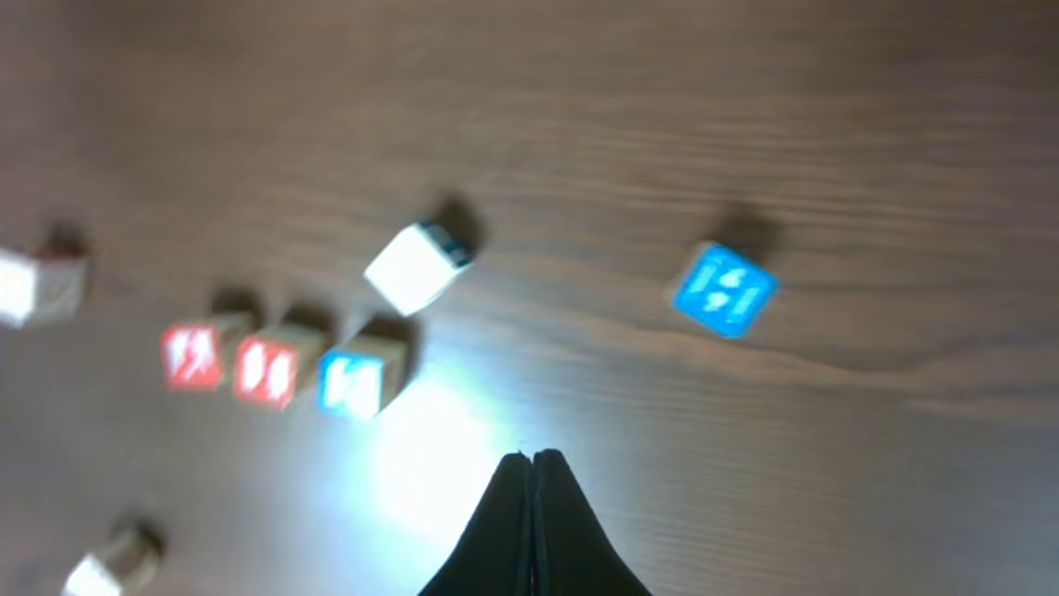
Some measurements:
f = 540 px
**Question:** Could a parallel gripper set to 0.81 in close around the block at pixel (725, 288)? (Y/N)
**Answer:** N

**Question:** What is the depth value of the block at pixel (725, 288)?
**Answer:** 21.8 cm

